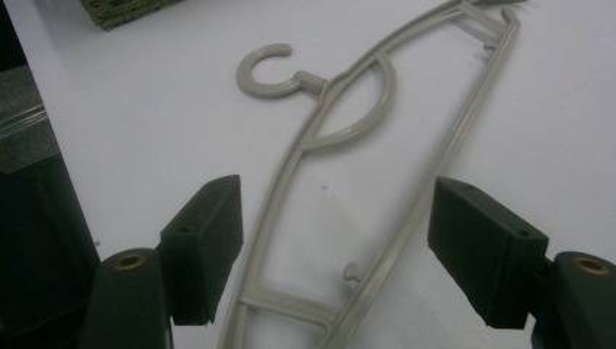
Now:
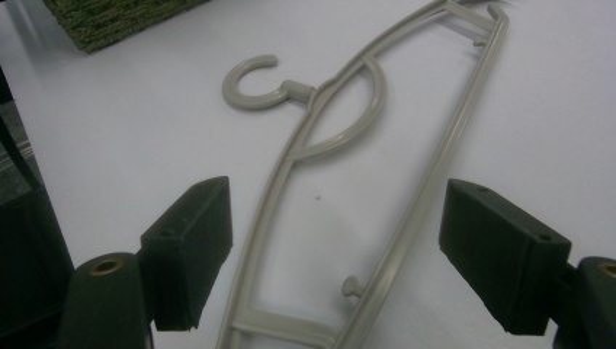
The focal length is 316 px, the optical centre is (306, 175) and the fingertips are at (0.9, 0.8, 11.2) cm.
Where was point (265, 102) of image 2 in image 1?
[277, 91]
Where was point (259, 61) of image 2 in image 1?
[273, 50]
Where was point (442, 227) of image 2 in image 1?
[430, 222]
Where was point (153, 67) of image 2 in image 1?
[168, 48]
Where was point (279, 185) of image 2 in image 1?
[288, 173]
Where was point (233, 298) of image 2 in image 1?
[242, 275]
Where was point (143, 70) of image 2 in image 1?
[158, 51]
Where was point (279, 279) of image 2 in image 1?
[285, 261]
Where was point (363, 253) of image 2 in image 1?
[365, 242]
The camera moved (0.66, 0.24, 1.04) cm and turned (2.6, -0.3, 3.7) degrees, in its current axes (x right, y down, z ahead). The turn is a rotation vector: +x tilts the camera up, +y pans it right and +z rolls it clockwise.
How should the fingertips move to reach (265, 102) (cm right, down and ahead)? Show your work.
Match in image 1: (277, 91)
Lens distortion: small
Corrected for the turn = (277, 91) rotated by (-2.6, 0.3, -3.7) degrees = (274, 108)
Shift in x = 274 - 265 = 9 px, too small to triangulate
Depth by eye ~ 24.3 cm
Right of the camera = (x - centre x) * depth / focal length = (265 - 306) * 24.3 / 316 = -3.2 cm
Down from the camera = (y - centre y) * depth / focal length = (102 - 175) * 24.3 / 316 = -5.6 cm
From the fingertips = (right, down, depth) - fingertips = (-3.2, -5.6, 24.3) - (0.9, 0.8, 11.2) = (-4.1, -6.4, 13.1) cm
Would the fingertips close on that exact spot? no
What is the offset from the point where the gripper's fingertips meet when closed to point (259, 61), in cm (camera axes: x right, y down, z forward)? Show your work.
Match in image 1: (273, 50)
Lens distortion: small
Corrected for the turn = (273, 50) rotated by (-2.6, 0.3, -3.7) degrees = (268, 69)
Shift in x = 268 - 259 = 9 px, too small to triangulate
Depth by eye ~ 27.3 cm
Right of the camera = (x - centre x) * depth / focal length = (259 - 306) * 27.3 / 316 = -4.1 cm
Down from the camera = (y - centre y) * depth / focal length = (61 - 175) * 27.3 / 316 = -9.8 cm
From the fingertips = (right, down, depth) - fingertips = (-4.1, -9.8, 27.3) - (0.9, 0.8, 11.2) = (-5.0, -10.6, 16.1) cm
Would the fingertips close on that exact spot? no
